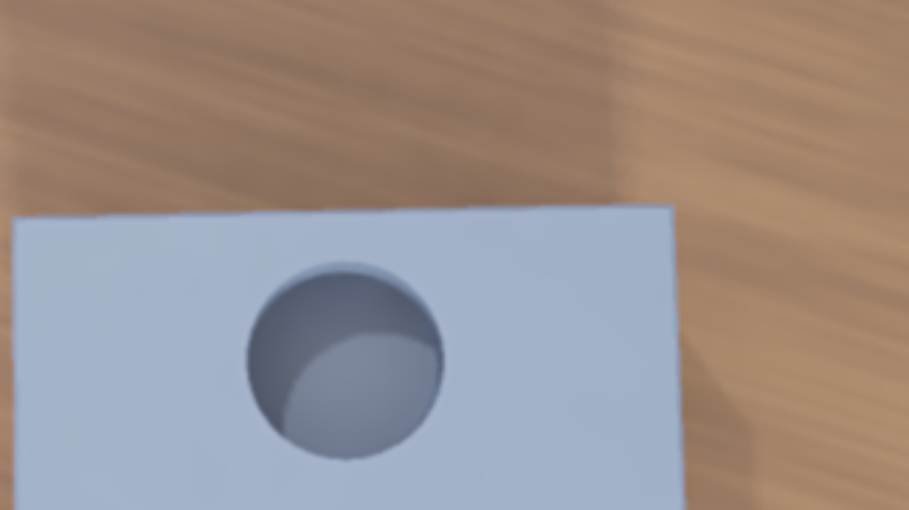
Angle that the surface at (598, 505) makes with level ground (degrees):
0
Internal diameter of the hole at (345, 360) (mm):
22
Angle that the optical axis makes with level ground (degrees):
83
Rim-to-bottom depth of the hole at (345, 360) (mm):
13
